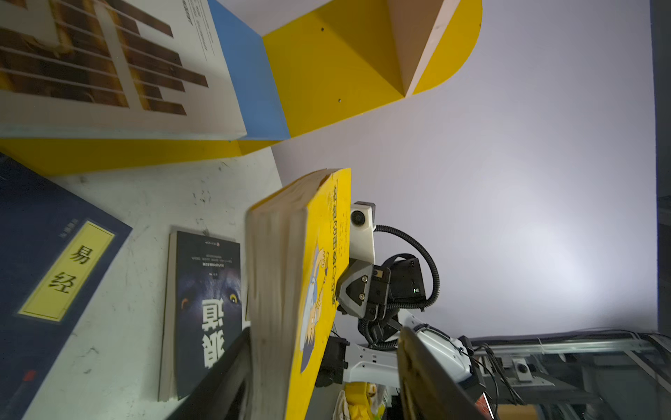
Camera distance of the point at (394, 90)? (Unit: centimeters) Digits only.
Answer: 45.8
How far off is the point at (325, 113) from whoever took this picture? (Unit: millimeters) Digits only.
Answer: 501
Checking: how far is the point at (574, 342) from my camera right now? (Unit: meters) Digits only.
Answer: 0.686
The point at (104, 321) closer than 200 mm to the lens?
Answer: Nope.
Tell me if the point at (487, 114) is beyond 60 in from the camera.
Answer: Nope.
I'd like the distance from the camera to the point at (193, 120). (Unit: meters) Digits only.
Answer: 0.240
